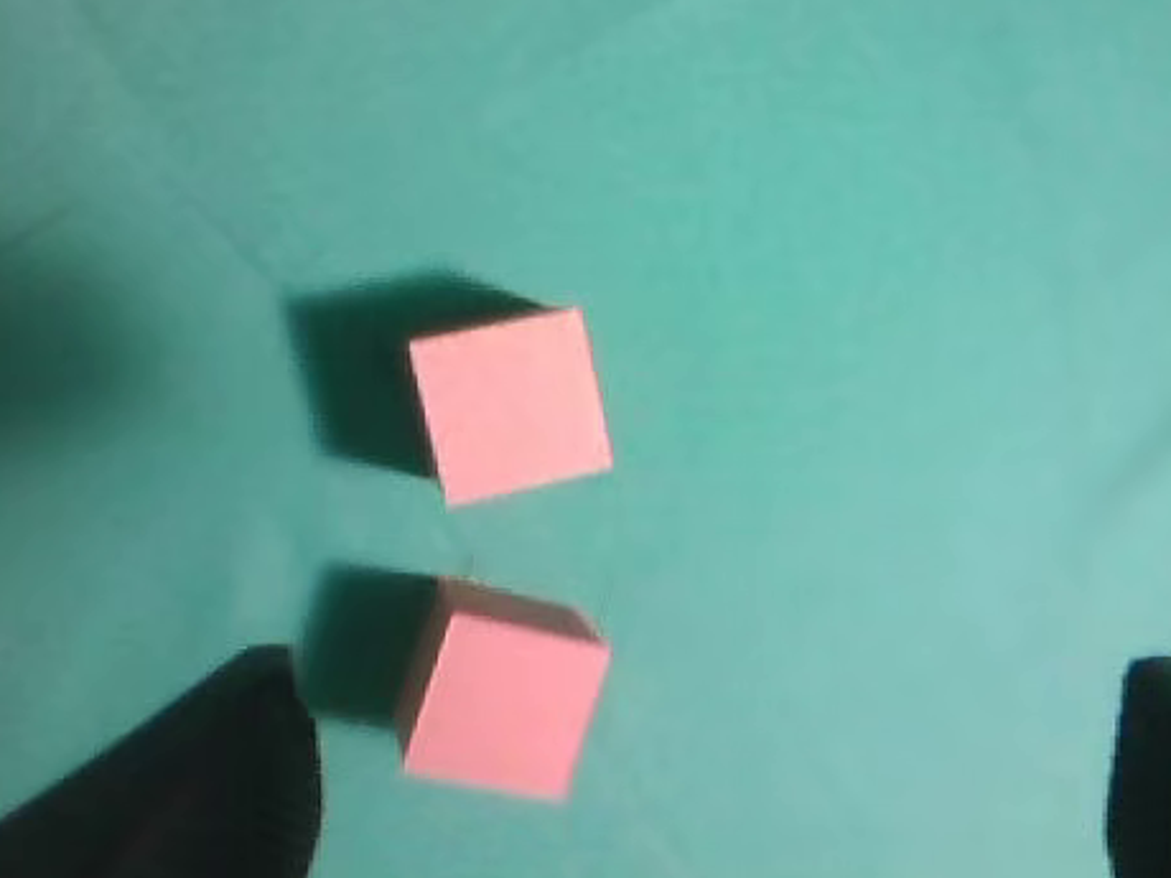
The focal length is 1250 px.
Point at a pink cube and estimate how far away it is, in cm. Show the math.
Position in the image: (507, 668)
Endpoints: (478, 785), (525, 598)
Span in the image = √((525 - 478)² + (785 - 598)²) = 193 px
Real span ≈ 3.5 cm
Distance = focal length × real span / span in the image = 1250 × 3.5 / 193 = 22.7 cm
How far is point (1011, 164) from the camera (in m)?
0.281
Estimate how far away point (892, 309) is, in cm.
27.3
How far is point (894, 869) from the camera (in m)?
0.289
